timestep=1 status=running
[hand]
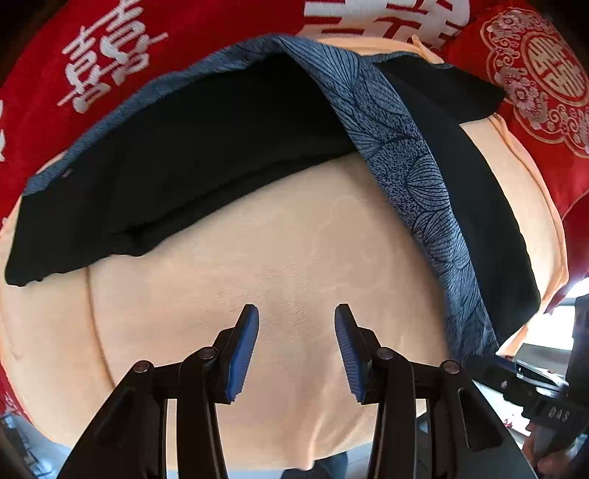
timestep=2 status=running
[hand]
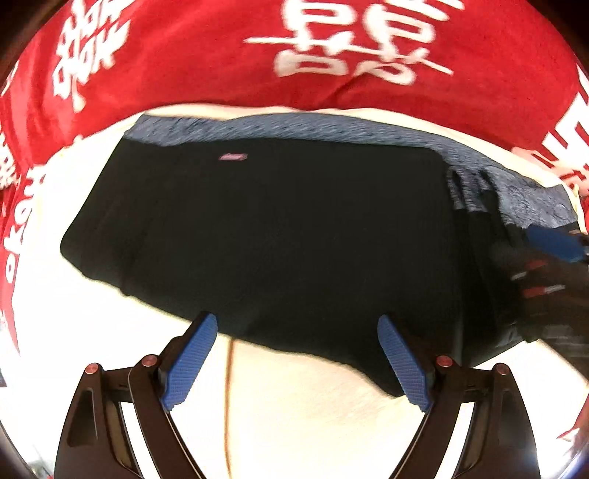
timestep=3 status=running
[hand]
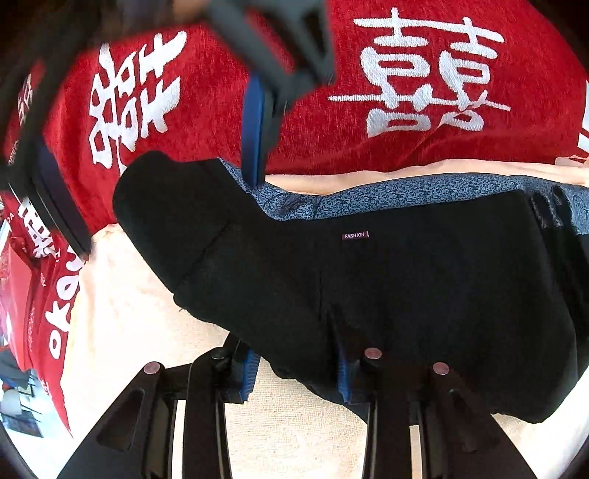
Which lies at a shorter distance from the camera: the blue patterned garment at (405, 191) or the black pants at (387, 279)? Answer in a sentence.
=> The black pants are closer.
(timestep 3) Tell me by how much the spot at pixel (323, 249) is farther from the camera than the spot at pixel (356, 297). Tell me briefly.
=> Just about 0.023 m.
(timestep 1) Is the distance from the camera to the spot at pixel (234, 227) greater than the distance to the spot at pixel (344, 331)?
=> Yes
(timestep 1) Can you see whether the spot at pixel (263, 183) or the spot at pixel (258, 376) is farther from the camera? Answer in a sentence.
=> The spot at pixel (263, 183) lies farther out.
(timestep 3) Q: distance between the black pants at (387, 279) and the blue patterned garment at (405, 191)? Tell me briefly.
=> Estimated: 0.078 m.
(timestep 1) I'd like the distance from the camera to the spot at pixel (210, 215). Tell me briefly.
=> Roughly 0.157 m from the viewpoint.
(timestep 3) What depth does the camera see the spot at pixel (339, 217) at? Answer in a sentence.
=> The depth is 0.177 m.
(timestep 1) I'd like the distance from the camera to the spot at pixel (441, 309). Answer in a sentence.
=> Its depth is about 0.153 m.
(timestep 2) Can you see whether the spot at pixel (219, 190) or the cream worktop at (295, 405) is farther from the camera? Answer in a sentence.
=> It's the spot at pixel (219, 190).
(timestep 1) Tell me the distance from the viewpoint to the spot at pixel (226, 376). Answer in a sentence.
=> The spot at pixel (226, 376) sits about 0.071 m away.
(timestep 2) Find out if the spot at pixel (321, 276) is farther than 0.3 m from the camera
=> No
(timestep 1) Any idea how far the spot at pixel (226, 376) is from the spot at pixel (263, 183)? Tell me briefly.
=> Close to 0.129 m.
